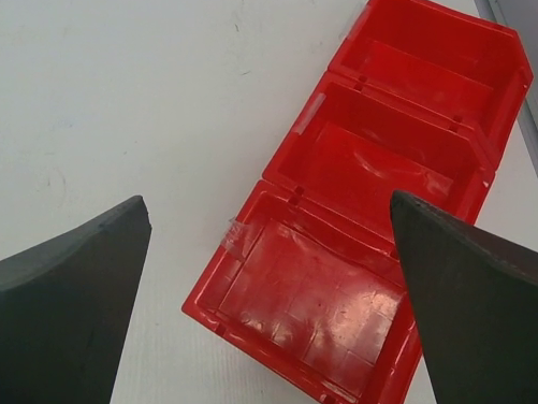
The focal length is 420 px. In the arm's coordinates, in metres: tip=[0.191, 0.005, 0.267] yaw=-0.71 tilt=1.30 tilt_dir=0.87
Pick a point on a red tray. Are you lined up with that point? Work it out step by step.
Red tray: pixel (459, 66)
Spot straight below the gripper: (288, 286)
Gap right in the image ≈ 0.188 m
Gap up in the image ≈ 0.223 m
Image right, in the arm's axes = (cos(yaw), sin(yaw)) = (cos(-0.71), sin(-0.71)) = (0.758, -0.652)
Image up, in the arm's axes = (-sin(yaw), cos(yaw)) = (0.652, 0.758)
Move = gap right × image right + gap up × image up = 0.188 × (0.758, -0.652) + 0.223 × (0.652, 0.758) = (0.288, 0.046) m
Goal = tip + move = (0.191, 0.005) + (0.288, 0.046) = (0.479, 0.051) m
Length of the move = √(0.288² + 0.046²) = 0.292 m
Lined up (within 0.02 m)? 0.292 ≥ 0.02, so no
